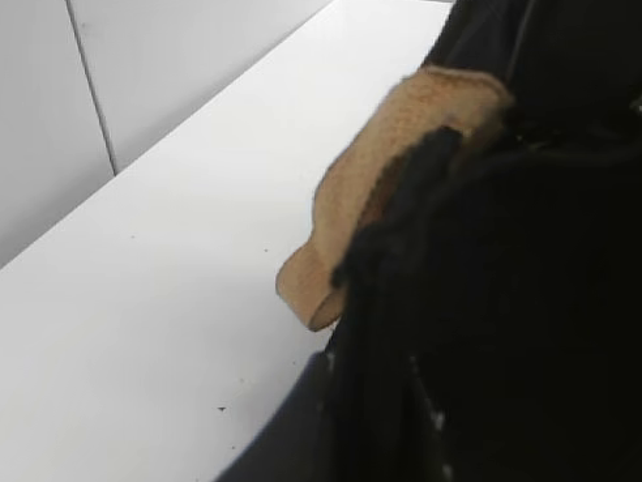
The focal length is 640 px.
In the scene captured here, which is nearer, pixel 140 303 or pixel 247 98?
pixel 140 303

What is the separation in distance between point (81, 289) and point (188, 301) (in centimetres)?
6.5

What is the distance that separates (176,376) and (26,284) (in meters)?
0.126

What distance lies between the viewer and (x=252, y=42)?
636 millimetres

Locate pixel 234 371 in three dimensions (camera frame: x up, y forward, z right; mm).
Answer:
(-66, 328, -44)

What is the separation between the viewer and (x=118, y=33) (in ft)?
1.532

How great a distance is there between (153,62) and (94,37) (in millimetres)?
65

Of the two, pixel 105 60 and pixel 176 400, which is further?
pixel 105 60

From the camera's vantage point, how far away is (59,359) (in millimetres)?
342

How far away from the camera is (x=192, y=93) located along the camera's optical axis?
563mm

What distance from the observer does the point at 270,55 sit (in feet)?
2.176

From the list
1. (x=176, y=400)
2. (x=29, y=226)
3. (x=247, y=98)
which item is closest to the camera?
(x=176, y=400)

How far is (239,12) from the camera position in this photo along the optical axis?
60.5 cm

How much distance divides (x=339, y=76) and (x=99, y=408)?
0.402 metres

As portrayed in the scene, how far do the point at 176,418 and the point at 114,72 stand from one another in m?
0.275

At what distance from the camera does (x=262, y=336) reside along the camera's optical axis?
347mm

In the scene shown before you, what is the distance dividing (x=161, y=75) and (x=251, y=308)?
0.247 meters

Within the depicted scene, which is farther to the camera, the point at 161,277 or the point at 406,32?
the point at 406,32

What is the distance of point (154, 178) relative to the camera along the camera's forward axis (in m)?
0.480

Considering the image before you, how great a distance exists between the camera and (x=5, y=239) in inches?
16.39

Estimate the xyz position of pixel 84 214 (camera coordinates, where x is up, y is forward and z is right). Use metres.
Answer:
(0.018, 0.445, -0.159)

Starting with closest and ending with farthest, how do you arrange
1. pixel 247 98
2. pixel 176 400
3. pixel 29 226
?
pixel 176 400, pixel 29 226, pixel 247 98

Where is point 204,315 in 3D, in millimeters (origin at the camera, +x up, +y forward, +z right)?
(-41, 362, -65)
